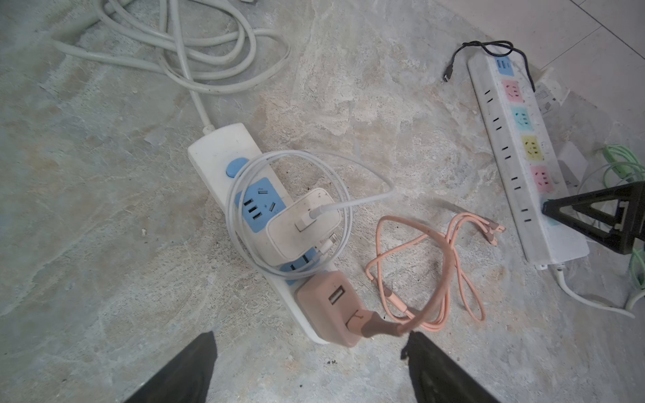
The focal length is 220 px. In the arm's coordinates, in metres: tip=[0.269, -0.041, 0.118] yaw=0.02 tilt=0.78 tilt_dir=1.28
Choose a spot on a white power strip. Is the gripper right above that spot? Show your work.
White power strip: pixel (522, 147)
Where the gripper would land: (271, 311)
Error right in the picture ≈ 0.328 m
Error up in the picture ≈ 0.185 m
Picture right, in the arm's axes = (cos(yaw), sin(yaw)) = (cos(0.02), sin(0.02)) = (1.000, 0.020)
Picture up, in the arm's axes = (-sin(yaw), cos(yaw)) = (-0.020, 1.000)
Move = error right × picture right + error up × picture up = 0.328 × (1.000, 0.020) + 0.185 × (-0.020, 1.000) = (0.324, 0.192) m
New position = tip + move = (0.269, -0.041) + (0.324, 0.192) = (0.593, 0.151) m
Distance to move = √(0.324² + 0.192²) = 0.377 m
Lined up (within 0.02 m)? 0.377 ≥ 0.02, so no
